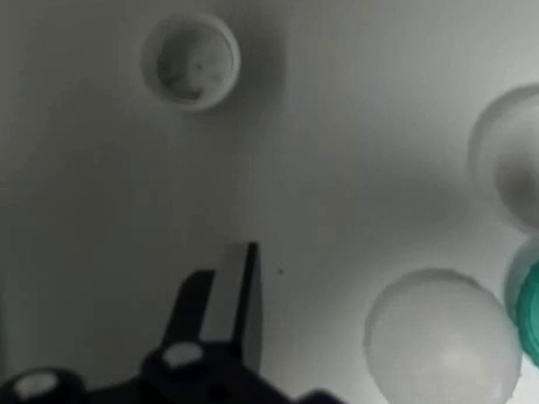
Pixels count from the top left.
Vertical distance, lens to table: 8.7 inches
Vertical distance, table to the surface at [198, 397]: 4.5 inches
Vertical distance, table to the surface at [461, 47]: 0.0 inches
